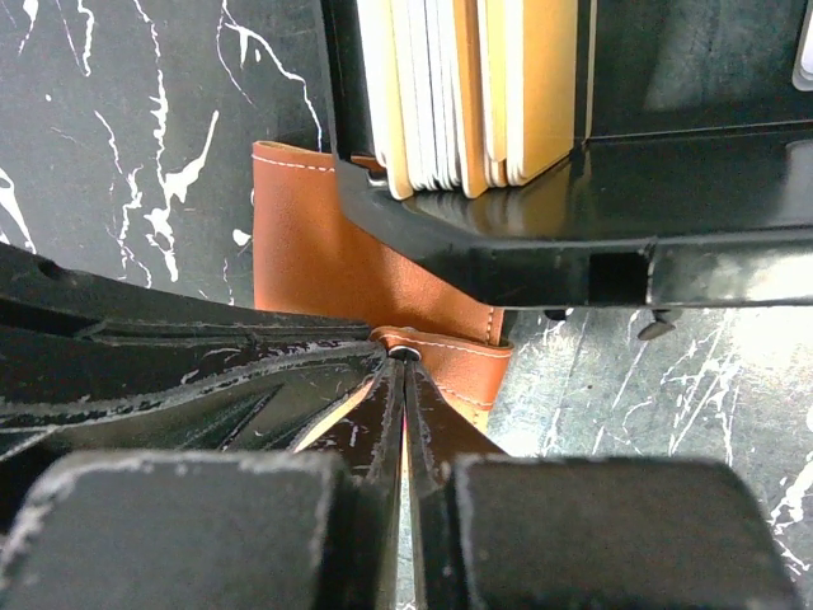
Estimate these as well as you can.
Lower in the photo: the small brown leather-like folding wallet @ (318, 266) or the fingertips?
The fingertips

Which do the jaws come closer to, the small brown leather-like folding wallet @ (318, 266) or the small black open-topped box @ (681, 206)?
The small brown leather-like folding wallet

